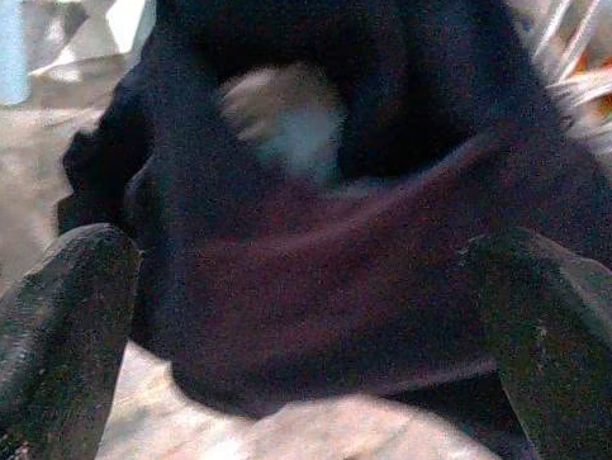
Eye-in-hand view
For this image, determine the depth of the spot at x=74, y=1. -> 94.7 centimeters
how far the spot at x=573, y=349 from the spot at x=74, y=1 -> 108.6 centimeters
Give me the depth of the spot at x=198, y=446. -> 77.7 centimeters
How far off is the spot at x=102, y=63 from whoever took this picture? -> 98.1 centimeters
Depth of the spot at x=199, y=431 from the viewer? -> 78.7 centimeters
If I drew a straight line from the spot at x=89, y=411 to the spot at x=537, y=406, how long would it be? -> 6.8 centimeters
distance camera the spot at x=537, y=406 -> 7.9 centimeters
